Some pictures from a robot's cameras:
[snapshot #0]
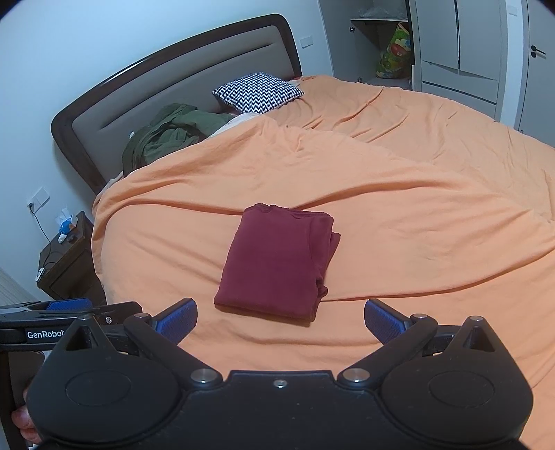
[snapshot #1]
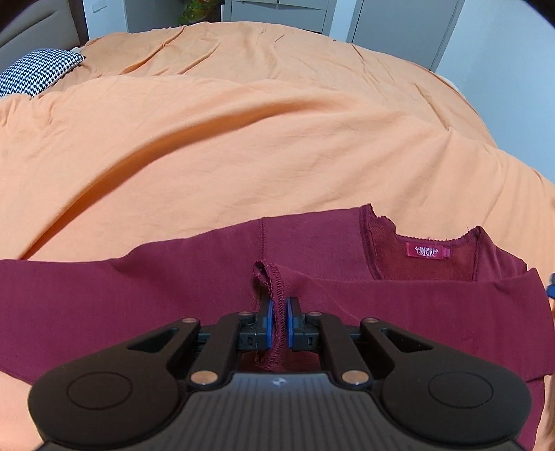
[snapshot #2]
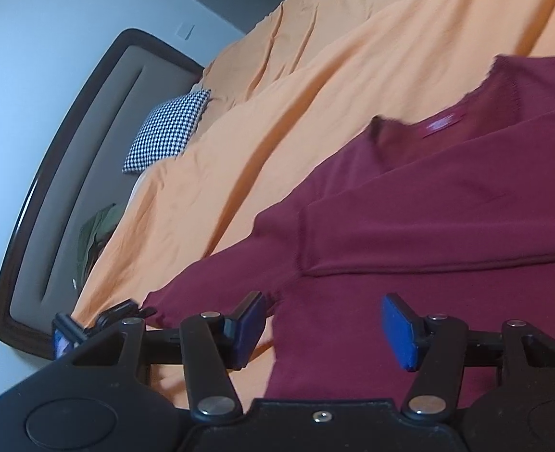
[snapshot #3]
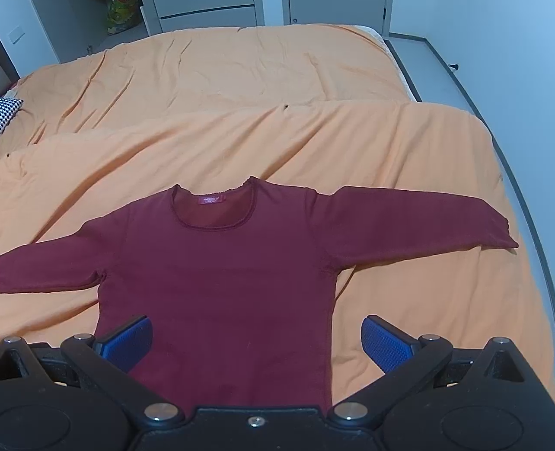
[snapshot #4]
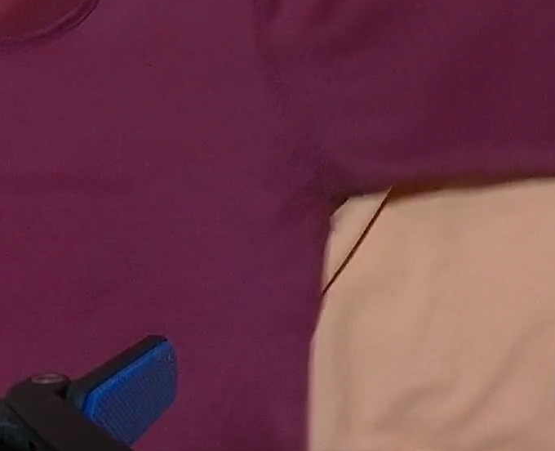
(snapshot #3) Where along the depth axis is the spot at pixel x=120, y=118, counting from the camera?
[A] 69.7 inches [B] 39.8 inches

[B] 39.8 inches

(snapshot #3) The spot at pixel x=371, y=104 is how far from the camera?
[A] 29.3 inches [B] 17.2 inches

[A] 29.3 inches

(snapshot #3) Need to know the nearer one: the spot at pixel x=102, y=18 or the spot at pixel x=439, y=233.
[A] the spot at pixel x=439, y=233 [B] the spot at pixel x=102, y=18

[A] the spot at pixel x=439, y=233

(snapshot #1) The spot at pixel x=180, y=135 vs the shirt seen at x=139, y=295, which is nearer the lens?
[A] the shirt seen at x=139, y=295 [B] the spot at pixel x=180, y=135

[A] the shirt seen at x=139, y=295

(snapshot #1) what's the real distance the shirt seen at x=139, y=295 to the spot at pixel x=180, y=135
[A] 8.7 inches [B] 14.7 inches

[A] 8.7 inches

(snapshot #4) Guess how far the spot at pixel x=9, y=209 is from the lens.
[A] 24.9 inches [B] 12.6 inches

[B] 12.6 inches

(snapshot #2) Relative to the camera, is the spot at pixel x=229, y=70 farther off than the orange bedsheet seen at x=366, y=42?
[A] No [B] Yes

[B] Yes

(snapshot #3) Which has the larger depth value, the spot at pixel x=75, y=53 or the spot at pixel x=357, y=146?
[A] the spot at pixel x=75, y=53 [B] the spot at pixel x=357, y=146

[A] the spot at pixel x=75, y=53

